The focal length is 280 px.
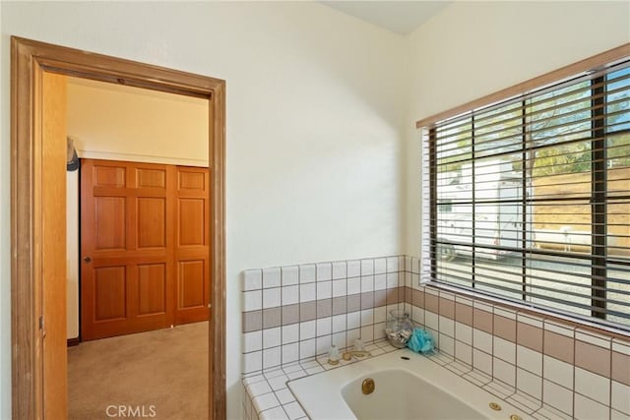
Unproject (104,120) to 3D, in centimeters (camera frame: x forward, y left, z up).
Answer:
(317, 239, 102)

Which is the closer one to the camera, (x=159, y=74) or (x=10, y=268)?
(x=10, y=268)

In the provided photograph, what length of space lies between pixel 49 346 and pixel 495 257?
2.24 meters

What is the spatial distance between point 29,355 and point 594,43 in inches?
98.4

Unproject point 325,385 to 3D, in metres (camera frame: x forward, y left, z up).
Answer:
(1.37, -0.05, -0.86)

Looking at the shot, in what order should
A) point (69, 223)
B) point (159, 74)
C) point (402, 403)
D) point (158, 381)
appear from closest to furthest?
point (159, 74) → point (402, 403) → point (158, 381) → point (69, 223)

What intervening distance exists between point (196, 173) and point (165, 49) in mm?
2612

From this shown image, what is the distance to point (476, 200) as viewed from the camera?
61.6 inches

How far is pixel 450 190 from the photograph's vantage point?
5.65 ft

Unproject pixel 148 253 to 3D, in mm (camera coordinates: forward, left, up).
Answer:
(3414, 2041, -530)

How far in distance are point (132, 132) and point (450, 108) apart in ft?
11.2

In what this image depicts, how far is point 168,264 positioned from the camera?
3.52 meters

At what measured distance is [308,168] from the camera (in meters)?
1.61

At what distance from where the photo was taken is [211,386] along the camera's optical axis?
1396 mm

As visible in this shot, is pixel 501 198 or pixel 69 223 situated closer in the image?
pixel 501 198

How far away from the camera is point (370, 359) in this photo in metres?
1.61

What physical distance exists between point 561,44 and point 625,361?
126 cm

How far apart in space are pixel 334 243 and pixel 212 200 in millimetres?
742

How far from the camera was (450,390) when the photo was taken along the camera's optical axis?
1.35 m

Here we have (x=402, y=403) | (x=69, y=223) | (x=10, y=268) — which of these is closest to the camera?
(x=10, y=268)

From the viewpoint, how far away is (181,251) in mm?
3604

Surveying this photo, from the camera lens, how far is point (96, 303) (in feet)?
10.4

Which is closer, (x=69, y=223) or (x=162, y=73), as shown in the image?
(x=162, y=73)
